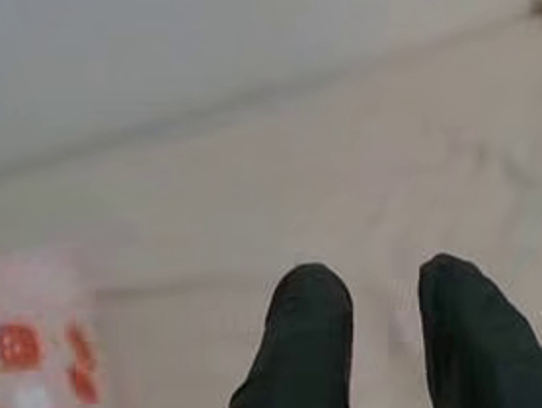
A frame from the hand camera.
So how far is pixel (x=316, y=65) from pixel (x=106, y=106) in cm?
27.2 centimeters
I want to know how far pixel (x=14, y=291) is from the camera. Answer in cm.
58.1 centimeters
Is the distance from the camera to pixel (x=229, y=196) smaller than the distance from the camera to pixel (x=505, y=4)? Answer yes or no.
yes
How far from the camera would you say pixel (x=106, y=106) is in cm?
93.8 centimeters
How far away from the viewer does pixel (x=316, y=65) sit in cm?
102.6 centimeters
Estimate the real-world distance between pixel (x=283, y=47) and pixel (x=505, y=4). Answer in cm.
34.3 centimeters
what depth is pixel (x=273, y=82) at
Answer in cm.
101.4 centimeters
